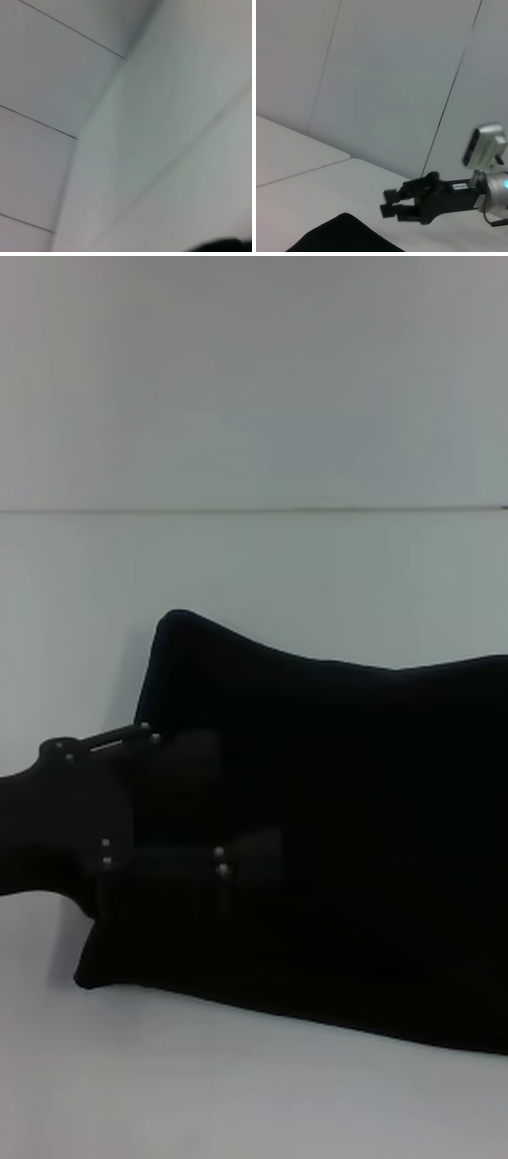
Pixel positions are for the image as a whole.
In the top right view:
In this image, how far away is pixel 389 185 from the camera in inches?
29.13

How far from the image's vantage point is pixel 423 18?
31.86 inches

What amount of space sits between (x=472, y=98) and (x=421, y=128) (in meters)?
0.15

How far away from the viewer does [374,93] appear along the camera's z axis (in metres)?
0.86

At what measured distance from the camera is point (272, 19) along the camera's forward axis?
36.64 inches

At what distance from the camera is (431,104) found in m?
0.82

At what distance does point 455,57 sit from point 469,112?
0.471 ft

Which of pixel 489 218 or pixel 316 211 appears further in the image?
pixel 489 218

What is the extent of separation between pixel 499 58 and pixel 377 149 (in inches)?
15.05

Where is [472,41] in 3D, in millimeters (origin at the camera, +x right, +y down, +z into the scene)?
(219, -206, 779)

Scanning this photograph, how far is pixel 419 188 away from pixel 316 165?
1.089 feet

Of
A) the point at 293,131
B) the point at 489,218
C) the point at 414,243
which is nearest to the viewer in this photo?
the point at 414,243

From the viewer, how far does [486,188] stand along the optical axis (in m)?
0.47

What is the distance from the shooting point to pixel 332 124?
0.91 meters

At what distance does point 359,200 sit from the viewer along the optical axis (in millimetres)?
608

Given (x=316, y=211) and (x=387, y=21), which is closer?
(x=316, y=211)

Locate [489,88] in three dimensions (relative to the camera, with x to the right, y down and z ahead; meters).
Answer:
(0.261, -0.091, 0.776)
